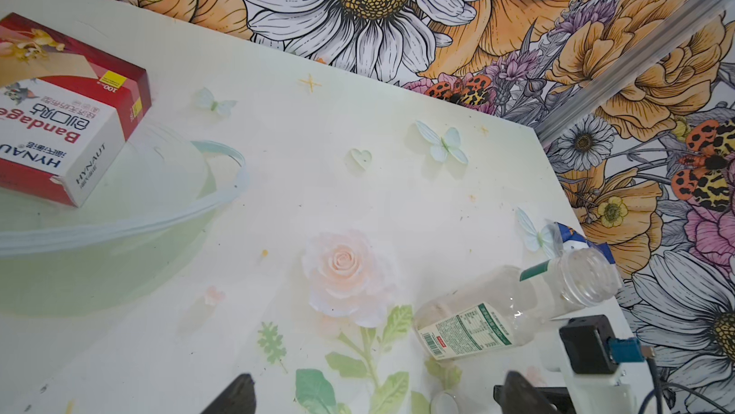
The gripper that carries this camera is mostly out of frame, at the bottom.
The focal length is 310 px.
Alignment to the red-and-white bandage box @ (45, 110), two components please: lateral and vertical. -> left: 27.0 centimetres and up: 5.0 centimetres
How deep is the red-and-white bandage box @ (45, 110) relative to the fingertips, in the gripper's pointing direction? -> 19.2 centimetres
